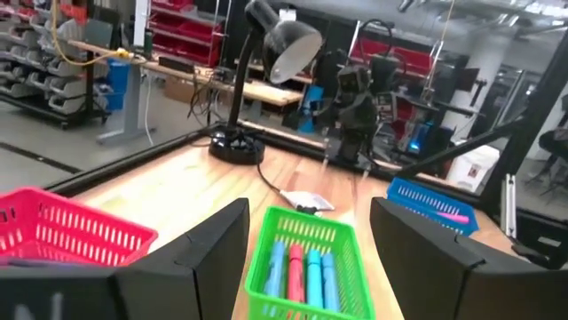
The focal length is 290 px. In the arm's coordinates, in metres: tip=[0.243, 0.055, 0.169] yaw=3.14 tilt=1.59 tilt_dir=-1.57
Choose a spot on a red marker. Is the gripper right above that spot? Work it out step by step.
Red marker: at (296, 293)
Where the gripper would land: below the picture
Error right in the picture ≈ 0.041 m
Error up in the picture ≈ 0.138 m
Picture right, in the arm's axes = (cos(yaw), sin(yaw)) = (cos(3.14), sin(3.14)) = (-1.000, 0.002)
Picture up, in the arm's axes = (-sin(yaw), cos(yaw)) = (-0.002, -1.000)
Move = error right × picture right + error up × picture up = 0.041 × (-1.000, 0.002) + 0.138 × (-0.002, -1.000) = (-0.041, -0.138) m
Goal = tip + move = (0.243, 0.055) + (-0.041, -0.138) = (0.202, -0.083) m
Distance to move = √((-0.041)² + (-0.138)²) = 0.144 m
Lined up (within 0.02 m)? 0.144 ≥ 0.02, so no
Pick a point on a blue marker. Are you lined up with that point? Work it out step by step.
Blue marker: at (332, 306)
Where the gripper would land: below the picture
Error right in the picture ≈ 0.078 m
Error up in the picture ≈ 0.131 m
Picture right, in the arm's axes = (cos(yaw), sin(yaw)) = (cos(3.14), sin(3.14)) = (-1.000, 0.002)
Picture up, in the arm's axes = (-sin(yaw), cos(yaw)) = (-0.002, -1.000)
Move = error right × picture right + error up × picture up = 0.078 × (-1.000, 0.002) + 0.131 × (-0.002, -1.000) = (-0.078, -0.131) m
Goal = tip + move = (0.243, 0.055) + (-0.078, -0.131) = (0.165, -0.076) m
Distance to move = √((-0.078)² + (-0.131)²) = 0.152 m
Lined up (within 0.02 m)? 0.152 ≥ 0.02, so no
